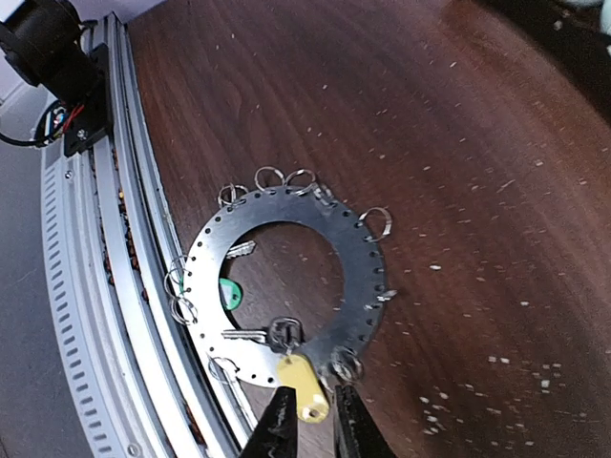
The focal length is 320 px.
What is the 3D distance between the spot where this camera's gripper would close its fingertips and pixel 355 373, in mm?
110

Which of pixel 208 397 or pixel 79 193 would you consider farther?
pixel 79 193

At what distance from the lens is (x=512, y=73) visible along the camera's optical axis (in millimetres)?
251

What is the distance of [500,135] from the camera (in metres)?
0.232

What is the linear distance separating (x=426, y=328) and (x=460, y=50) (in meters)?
0.264

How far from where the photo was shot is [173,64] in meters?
0.315

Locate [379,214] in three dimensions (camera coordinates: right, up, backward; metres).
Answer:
(0.049, 0.008, -0.224)

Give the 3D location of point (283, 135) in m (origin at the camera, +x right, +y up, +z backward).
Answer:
(-0.022, 0.073, -0.257)

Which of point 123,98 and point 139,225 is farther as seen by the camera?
point 123,98

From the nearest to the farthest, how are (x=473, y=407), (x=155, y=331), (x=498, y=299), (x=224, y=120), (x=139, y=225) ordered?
(x=473, y=407)
(x=498, y=299)
(x=155, y=331)
(x=139, y=225)
(x=224, y=120)

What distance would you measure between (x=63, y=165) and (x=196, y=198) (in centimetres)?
19.5

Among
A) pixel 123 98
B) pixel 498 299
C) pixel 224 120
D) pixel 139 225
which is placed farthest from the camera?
pixel 123 98

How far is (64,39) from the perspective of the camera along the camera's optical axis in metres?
0.228

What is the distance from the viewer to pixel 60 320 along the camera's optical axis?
0.749 ft

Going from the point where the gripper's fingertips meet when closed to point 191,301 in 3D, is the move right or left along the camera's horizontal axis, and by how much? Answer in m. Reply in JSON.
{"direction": "left", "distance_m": 0.086}

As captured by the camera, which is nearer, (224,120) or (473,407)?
(473,407)

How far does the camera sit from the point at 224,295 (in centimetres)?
21.7

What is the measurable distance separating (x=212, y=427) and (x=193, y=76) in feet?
1.057

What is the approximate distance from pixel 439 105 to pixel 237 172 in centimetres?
17.9

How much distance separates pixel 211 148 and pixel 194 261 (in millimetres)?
100

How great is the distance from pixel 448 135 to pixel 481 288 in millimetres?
123

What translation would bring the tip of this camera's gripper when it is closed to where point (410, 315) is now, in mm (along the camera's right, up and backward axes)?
(64, -3, -107)

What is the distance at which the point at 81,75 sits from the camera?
0.925 ft

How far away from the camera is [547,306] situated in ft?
0.604

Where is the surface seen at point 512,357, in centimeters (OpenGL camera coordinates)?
(13.7, -8.9, -17.8)

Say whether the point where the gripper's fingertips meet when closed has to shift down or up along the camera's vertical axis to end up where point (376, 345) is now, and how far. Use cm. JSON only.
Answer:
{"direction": "down", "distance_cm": 2.2}

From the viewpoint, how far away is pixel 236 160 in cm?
25.5
